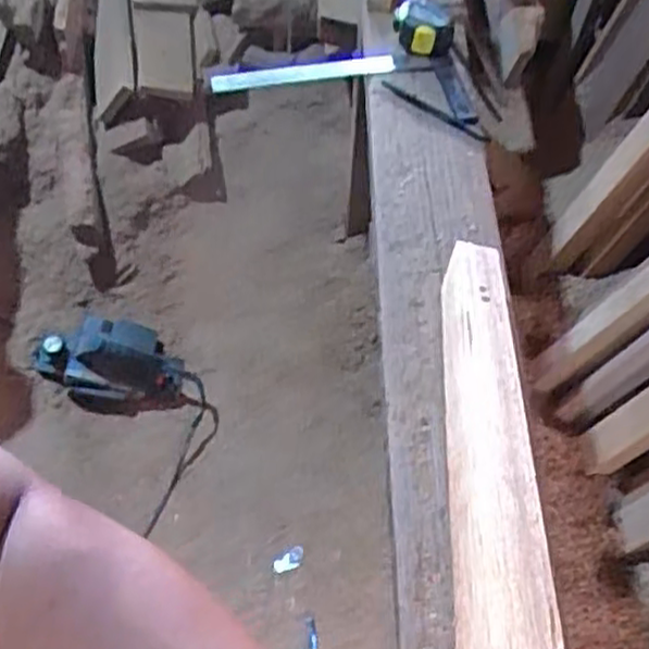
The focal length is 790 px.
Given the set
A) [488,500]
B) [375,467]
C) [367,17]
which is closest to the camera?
[488,500]

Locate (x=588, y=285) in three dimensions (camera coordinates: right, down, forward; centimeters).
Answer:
(41.0, -6.1, 121.8)

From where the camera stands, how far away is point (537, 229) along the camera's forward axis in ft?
4.013

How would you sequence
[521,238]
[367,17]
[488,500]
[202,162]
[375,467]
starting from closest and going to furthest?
[488,500] < [367,17] < [521,238] < [375,467] < [202,162]

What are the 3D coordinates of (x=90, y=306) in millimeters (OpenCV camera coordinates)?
(-457, -36, 1546)

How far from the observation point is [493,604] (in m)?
0.402

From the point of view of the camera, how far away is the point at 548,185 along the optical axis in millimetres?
1388

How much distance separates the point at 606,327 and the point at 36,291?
3.445 ft

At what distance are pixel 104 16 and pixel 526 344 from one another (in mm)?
1022

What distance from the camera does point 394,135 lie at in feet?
2.869

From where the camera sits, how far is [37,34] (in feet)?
4.701

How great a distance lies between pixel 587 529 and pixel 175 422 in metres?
0.767

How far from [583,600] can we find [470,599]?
656 mm

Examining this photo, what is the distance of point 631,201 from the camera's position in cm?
106.5

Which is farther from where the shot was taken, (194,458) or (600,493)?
(194,458)

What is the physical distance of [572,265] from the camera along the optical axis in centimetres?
121.2

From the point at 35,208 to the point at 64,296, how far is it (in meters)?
0.176

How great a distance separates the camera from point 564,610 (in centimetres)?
98.9

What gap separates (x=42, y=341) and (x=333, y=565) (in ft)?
2.140

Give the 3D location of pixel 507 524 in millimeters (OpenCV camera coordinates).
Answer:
(105, 115, 450)

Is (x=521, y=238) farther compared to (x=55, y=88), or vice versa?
(x=55, y=88)

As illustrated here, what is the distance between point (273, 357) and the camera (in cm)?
158.5

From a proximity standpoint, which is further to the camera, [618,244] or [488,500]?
[618,244]
